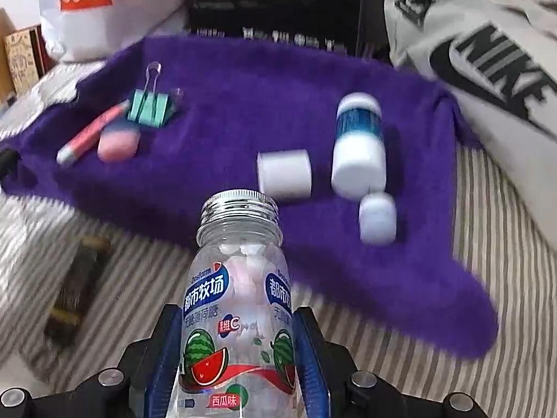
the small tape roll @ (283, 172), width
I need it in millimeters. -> Approx. 33 mm.
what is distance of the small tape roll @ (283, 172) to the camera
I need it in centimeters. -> Approx. 20.2 cm.
